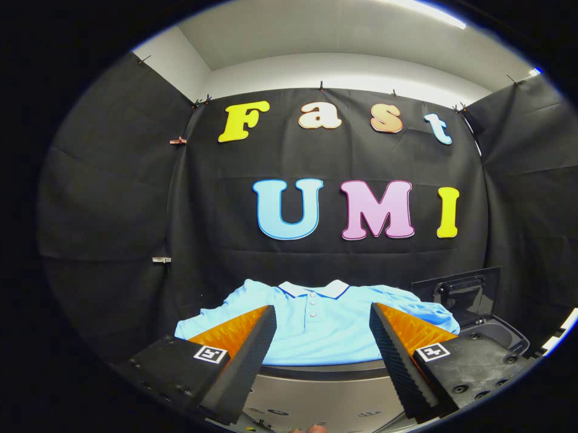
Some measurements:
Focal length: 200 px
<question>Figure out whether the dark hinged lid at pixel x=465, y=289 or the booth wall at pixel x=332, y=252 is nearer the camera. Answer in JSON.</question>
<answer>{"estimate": "dark hinged lid"}</answer>
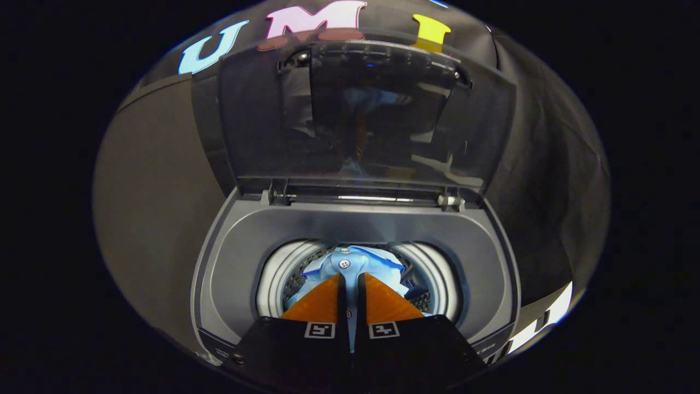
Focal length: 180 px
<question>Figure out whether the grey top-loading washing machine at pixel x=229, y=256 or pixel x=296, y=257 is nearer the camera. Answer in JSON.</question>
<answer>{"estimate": "grey top-loading washing machine at pixel x=229, y=256"}</answer>
